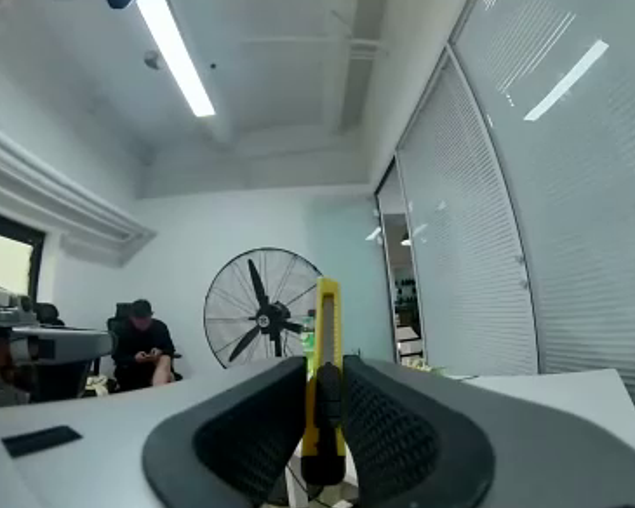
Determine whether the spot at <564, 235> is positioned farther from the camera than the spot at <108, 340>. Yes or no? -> Yes
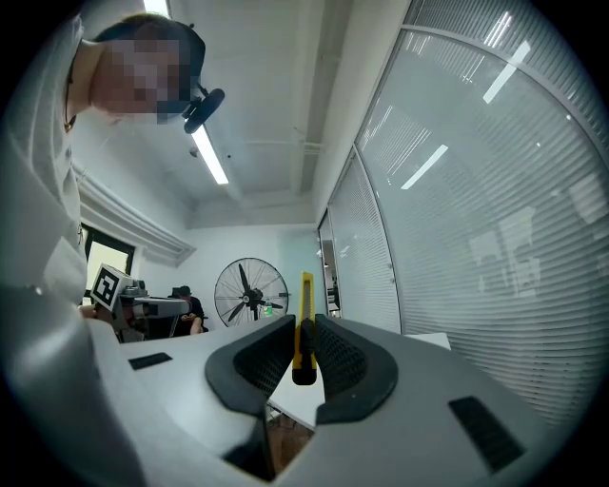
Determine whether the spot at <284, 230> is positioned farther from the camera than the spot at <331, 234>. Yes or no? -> Yes
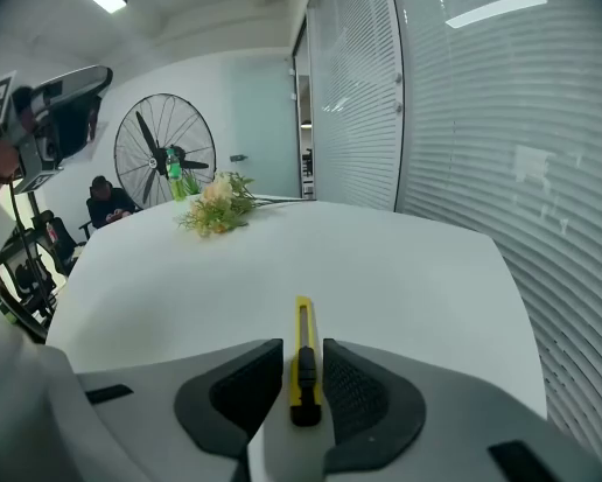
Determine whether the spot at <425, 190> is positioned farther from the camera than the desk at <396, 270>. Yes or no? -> Yes
